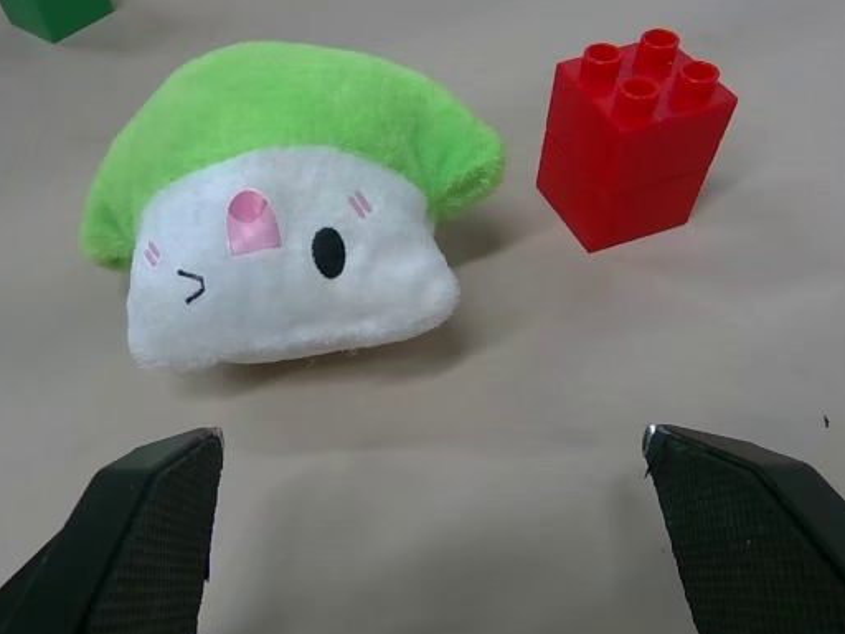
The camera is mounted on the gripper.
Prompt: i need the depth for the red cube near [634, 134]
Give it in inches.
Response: 6 inches.

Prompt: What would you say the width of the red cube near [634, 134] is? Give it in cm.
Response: 4 centimetres.

